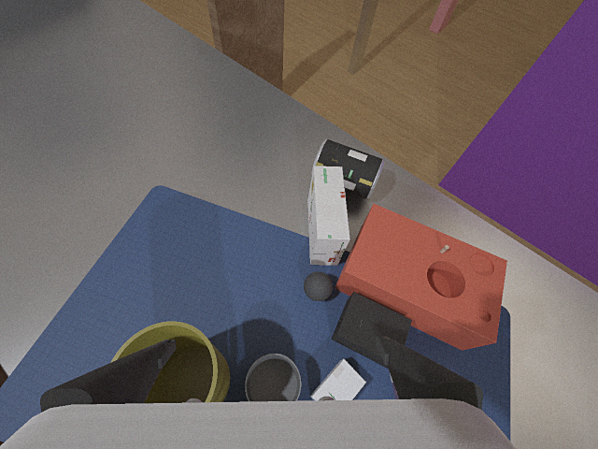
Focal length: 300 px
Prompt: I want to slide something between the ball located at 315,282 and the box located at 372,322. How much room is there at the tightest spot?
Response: 3 centimetres

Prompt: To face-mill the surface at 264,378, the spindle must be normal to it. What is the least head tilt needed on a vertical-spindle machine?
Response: 0 degrees

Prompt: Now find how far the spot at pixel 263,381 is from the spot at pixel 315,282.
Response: 14 centimetres

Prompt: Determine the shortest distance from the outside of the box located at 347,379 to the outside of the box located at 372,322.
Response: 2 centimetres

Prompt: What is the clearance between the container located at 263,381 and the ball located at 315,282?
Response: 9 centimetres

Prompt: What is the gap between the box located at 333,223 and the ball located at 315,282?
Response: 2 centimetres

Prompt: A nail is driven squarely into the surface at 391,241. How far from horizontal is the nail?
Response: 90 degrees

